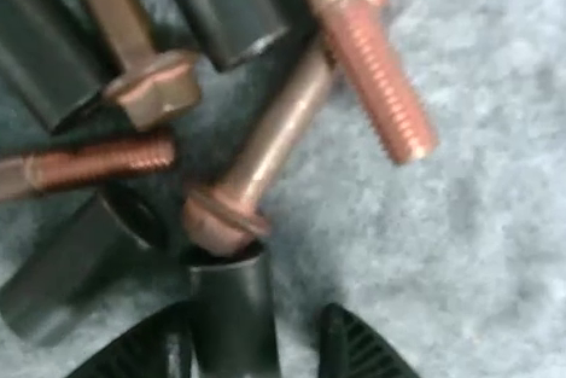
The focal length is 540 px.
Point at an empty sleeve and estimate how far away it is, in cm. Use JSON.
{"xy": [233, 341], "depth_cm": 10.4}
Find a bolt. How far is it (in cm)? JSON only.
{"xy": [269, 160], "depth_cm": 9.7}
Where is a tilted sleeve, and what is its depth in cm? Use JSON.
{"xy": [70, 268], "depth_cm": 10.0}
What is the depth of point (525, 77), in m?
0.096
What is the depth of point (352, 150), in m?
0.102
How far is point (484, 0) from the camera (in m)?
0.094
